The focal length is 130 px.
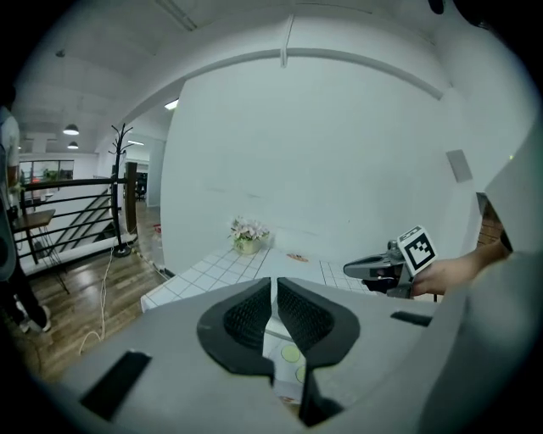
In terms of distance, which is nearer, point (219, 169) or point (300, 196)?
point (300, 196)

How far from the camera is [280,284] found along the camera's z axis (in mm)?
102

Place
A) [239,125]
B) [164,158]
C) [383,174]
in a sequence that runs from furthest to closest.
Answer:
[164,158] > [239,125] > [383,174]

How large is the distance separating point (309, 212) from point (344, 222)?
206 mm

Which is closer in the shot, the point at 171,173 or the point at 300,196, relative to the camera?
the point at 300,196

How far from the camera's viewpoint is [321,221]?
697mm

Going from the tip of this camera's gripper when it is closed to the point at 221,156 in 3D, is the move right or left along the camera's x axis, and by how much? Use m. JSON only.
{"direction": "left", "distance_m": 0.359}

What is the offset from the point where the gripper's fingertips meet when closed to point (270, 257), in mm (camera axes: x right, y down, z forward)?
(-22, 169, 556)

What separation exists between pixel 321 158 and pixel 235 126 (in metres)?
0.602

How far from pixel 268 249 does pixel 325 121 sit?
82.5cm

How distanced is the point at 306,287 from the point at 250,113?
980 mm

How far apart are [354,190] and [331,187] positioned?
0.426ft

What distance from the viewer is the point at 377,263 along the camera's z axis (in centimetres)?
21.4

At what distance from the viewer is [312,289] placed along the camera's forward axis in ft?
0.269

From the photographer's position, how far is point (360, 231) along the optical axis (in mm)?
644

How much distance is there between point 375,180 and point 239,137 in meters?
0.864

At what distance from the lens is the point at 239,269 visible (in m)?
0.516

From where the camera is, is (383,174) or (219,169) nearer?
(383,174)

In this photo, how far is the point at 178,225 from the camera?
99.9 centimetres

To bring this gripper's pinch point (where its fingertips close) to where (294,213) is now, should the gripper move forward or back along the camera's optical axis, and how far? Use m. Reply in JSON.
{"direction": "forward", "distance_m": 0.620}

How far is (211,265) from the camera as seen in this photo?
496mm

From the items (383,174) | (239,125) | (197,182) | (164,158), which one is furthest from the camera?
(164,158)

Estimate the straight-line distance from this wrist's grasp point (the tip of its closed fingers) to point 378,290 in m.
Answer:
0.308

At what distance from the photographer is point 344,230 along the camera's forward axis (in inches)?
26.28

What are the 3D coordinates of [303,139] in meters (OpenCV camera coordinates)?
(0.174, -0.438, 0.659)

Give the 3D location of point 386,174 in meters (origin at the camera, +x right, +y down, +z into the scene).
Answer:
(0.637, -0.234, 0.562)

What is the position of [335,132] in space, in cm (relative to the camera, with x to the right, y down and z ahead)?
(35.3, -47.0, 60.6)
